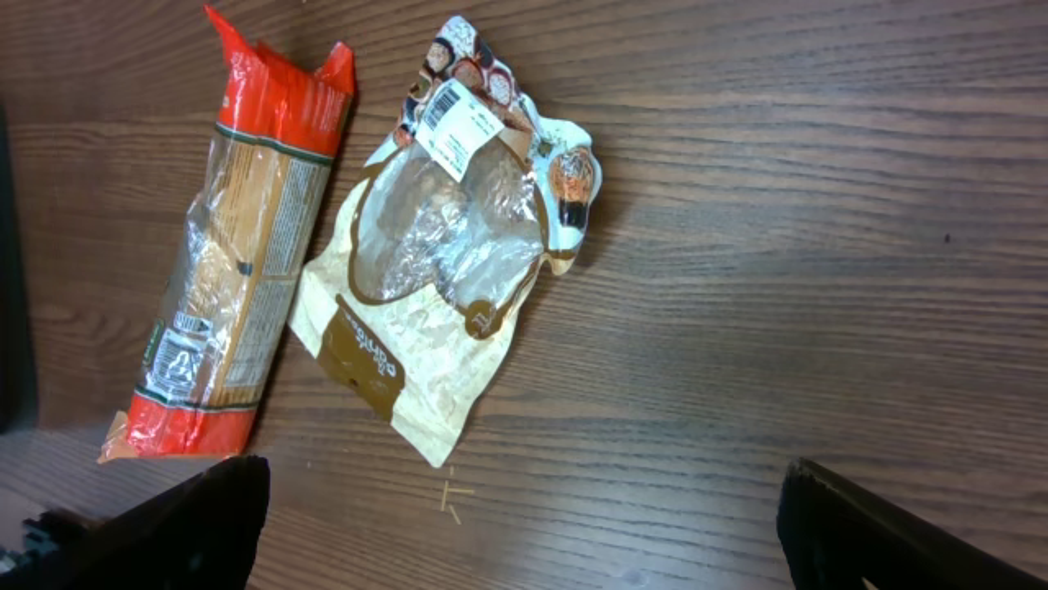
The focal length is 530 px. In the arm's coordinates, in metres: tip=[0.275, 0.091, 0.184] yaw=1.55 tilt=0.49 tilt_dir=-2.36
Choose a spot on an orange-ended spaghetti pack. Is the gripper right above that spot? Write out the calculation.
Orange-ended spaghetti pack: pixel (285, 105)
Where the gripper would land: (657, 327)
Offset right in the image ≈ -0.205 m
Offset up in the image ≈ 0.121 m
Image right, in the arm's axes = (cos(yaw), sin(yaw)) = (cos(1.55), sin(1.55)) = (0.021, 1.000)
Image up, in the arm's axes = (-sin(yaw), cos(yaw)) = (-1.000, 0.021)
Move = offset right * image right + offset up * image up = -0.205 * (0.021, 1.000) + 0.121 * (-1.000, 0.021) = (-0.125, -0.202) m
Goal = tip + move = (0.275, 0.091) + (-0.125, -0.202) = (0.150, -0.111) m
Length of the move = sqrt((-0.125)^2 + (-0.202)^2) = 0.238 m
Lined up (within 0.02 m)? 0.238 >= 0.02, so no
